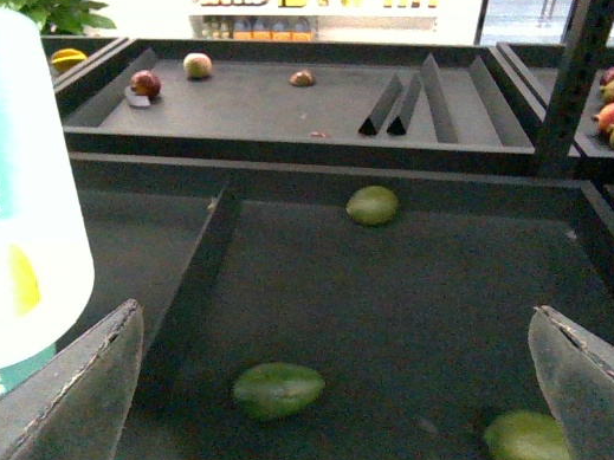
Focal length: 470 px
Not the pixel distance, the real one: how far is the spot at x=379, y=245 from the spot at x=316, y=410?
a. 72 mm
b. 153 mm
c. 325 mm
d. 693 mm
c. 325 mm

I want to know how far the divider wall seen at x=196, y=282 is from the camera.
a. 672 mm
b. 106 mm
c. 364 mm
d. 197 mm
a. 672 mm

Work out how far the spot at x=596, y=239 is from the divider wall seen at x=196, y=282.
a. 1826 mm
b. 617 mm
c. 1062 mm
b. 617 mm

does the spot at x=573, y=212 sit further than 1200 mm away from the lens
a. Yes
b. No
b. No

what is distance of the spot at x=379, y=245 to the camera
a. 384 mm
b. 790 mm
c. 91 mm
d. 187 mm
b. 790 mm

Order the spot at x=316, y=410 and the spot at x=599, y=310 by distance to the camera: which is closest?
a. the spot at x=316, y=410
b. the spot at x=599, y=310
a. the spot at x=316, y=410

